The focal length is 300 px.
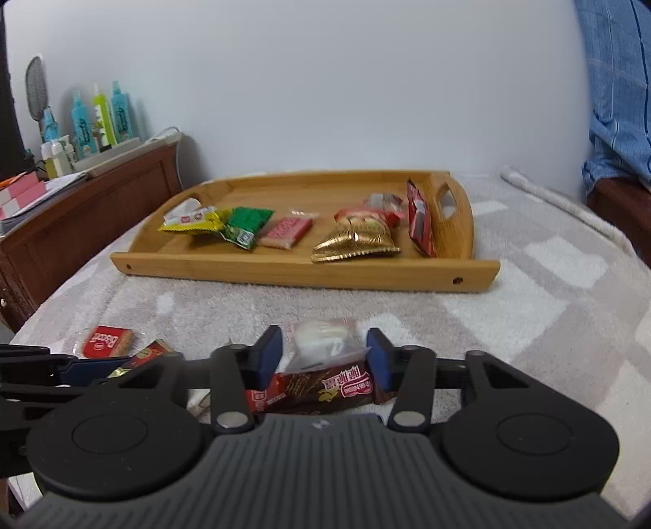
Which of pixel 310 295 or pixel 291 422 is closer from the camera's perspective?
pixel 291 422

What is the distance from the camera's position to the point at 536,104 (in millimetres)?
443

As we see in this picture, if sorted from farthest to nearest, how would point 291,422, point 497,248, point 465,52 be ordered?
point 465,52
point 497,248
point 291,422

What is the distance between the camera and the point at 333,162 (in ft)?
2.10

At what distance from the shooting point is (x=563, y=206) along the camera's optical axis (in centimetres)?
34.4

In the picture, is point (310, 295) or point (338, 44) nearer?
point (310, 295)

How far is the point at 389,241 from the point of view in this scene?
0.719 ft

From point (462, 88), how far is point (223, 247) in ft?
1.74

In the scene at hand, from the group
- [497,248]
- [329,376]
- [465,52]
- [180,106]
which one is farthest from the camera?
[180,106]

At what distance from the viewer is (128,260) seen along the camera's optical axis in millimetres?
280

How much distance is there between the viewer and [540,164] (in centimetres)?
50.6

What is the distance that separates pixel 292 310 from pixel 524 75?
61.9 centimetres

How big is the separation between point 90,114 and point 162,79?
0.21 metres

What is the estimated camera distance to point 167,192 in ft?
2.08

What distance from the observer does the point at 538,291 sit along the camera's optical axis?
202mm

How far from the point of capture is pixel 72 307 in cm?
27.1

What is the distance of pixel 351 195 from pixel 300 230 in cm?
11.8

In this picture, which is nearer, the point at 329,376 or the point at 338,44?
the point at 329,376

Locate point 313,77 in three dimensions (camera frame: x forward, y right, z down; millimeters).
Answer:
(549, -17, -375)

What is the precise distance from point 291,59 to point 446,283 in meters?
0.57

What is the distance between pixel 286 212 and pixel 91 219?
0.39 meters

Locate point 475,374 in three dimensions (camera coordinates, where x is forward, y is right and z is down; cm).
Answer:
(7.4, 4.4, 3.3)

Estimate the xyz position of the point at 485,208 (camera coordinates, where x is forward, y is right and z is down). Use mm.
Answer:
(349, 211, -65)
